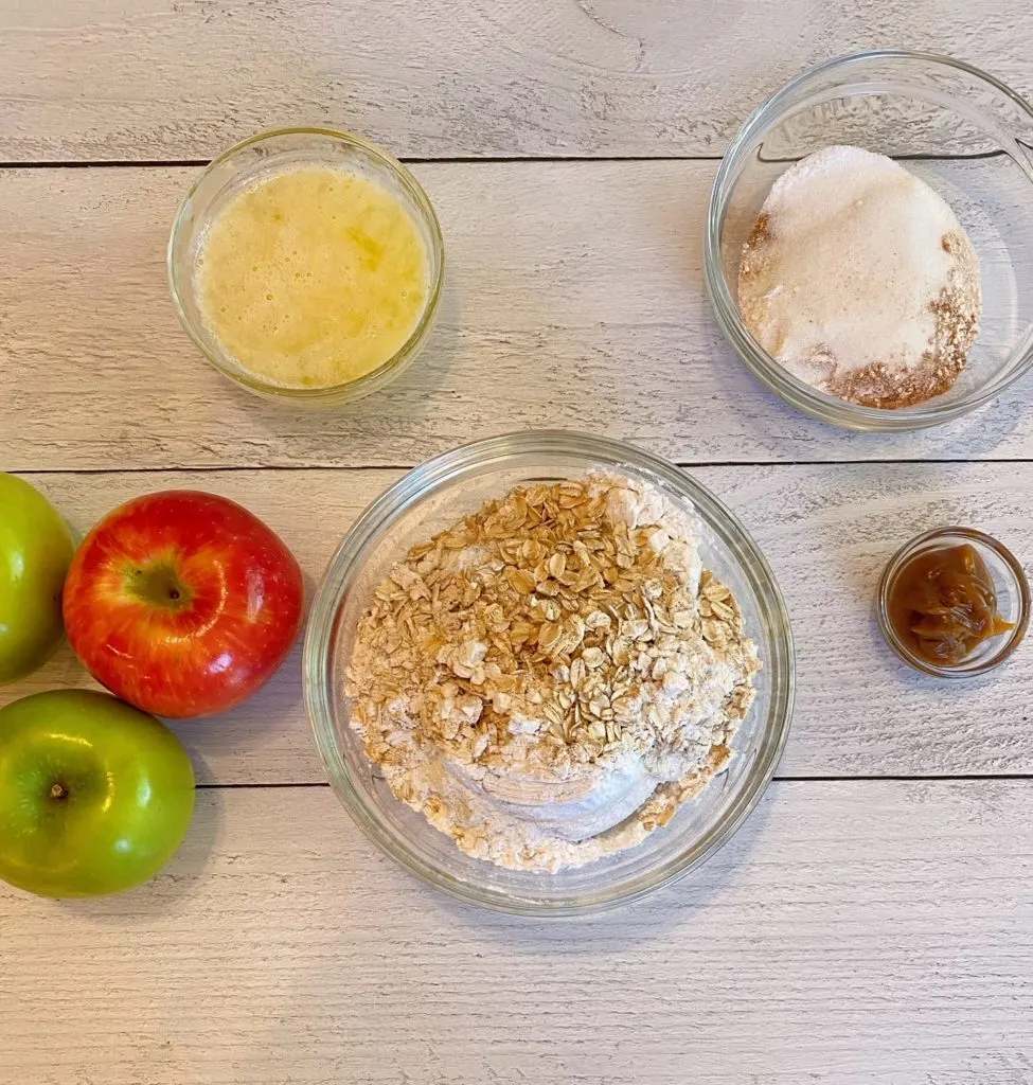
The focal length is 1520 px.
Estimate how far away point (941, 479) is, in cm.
57.6
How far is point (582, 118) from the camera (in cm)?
57.8
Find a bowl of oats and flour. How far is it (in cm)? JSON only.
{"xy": [548, 671], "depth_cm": 50.1}
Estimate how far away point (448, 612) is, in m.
0.522
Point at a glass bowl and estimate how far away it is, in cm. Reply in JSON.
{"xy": [443, 510], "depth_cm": 56.8}
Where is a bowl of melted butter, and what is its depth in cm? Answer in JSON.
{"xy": [307, 265], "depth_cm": 55.6}
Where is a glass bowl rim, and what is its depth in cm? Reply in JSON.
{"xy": [502, 456], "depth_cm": 56.0}
